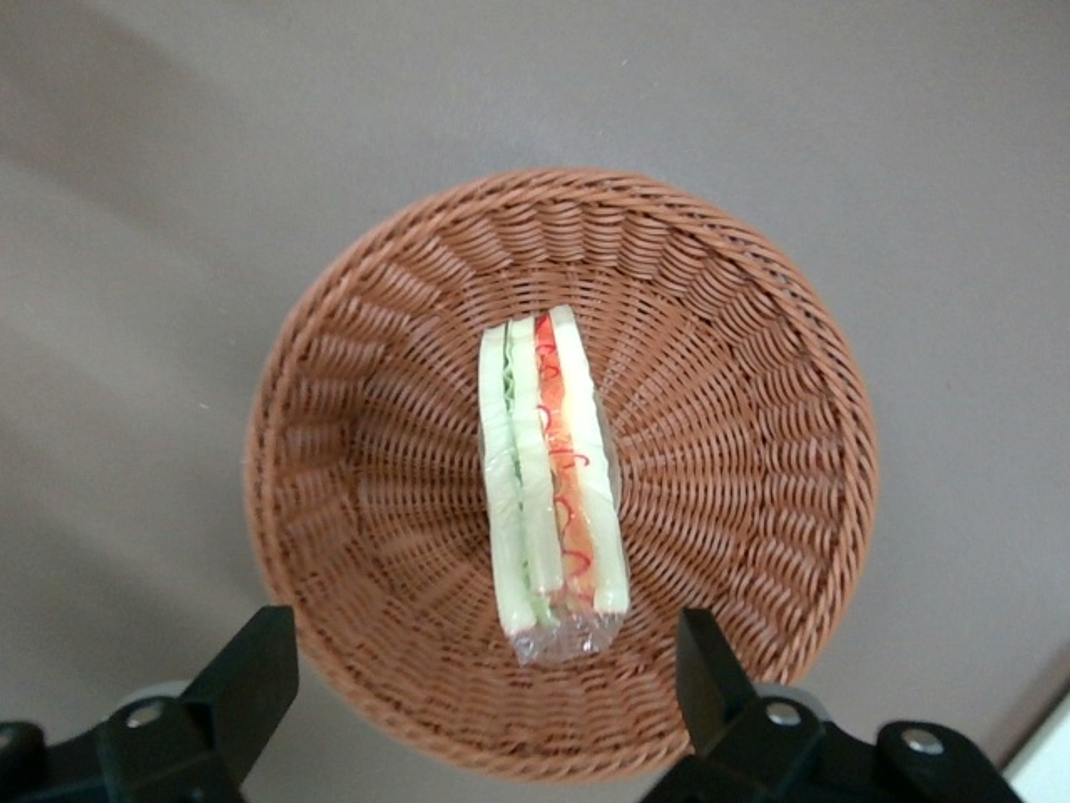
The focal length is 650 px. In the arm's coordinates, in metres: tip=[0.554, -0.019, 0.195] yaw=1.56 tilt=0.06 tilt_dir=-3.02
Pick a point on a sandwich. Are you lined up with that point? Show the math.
Sandwich: at (552, 485)
Going straight down, the gripper lands at: (507, 526)
Offset right in the image: about 0.017 m
Offset up in the image: about 0.013 m
Image right, in the arm's axes = (cos(yaw), sin(yaw)) = (cos(1.56), sin(1.56)) = (0.011, 1.000)
Image up, in the arm's axes = (-sin(yaw), cos(yaw)) = (-1.000, 0.011)
Move = offset right * image right + offset up * image up = 0.017 * (0.011, 1.000) + 0.013 * (-1.000, 0.011) = (-0.013, 0.017) m
Goal = tip + move = (0.554, -0.019) + (-0.013, 0.017) = (0.541, -0.002) m
Length of the move = sqrt((-0.013)^2 + 0.017^2) = 0.021 m
Lined up (within 0.02 m)? 0.021 >= 0.02, so no
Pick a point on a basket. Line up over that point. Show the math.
Basket: at (736, 385)
Going straight down, the gripper lands at: (507, 526)
Offset right in the image: about 0.114 m
Offset up in the image: about 0.044 m
Image right, in the arm's axes = (cos(yaw), sin(yaw)) = (cos(1.56), sin(1.56)) = (0.011, 1.000)
Image up, in the arm's axes = (-sin(yaw), cos(yaw)) = (-1.000, 0.011)
Move = offset right * image right + offset up * image up = 0.114 * (0.011, 1.000) + 0.044 * (-1.000, 0.011) = (-0.043, 0.114) m
Goal = tip + move = (0.554, -0.019) + (-0.043, 0.114) = (0.511, 0.095) m
Length of the move = sqrt((-0.043)^2 + 0.114^2) = 0.122 m
Lined up to begin with (within 0.02 m)? 0.122 >= 0.02, so no
